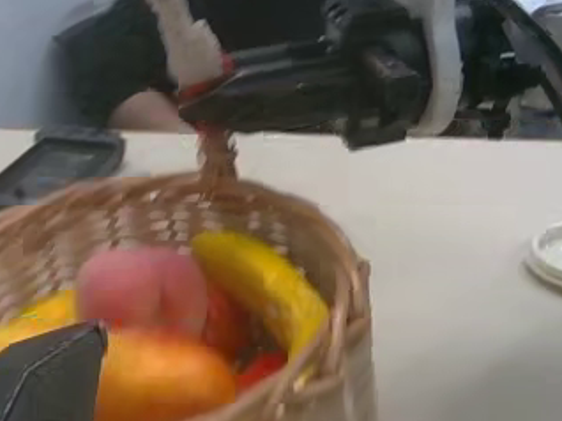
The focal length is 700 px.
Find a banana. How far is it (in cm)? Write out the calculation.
Pixel: (255, 287)
Edges: (239, 304), (285, 258)
Apparent size = sqrt((285 - 239)^2 + (304 - 258)^2) = 65 px
Actual size: about 2.9 cm
Distance = focal length * actual size / apparent size = 700 * 2.9 / 65 = 31.2 cm
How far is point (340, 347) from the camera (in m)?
0.230
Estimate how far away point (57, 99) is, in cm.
88.1
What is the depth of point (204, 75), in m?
0.283
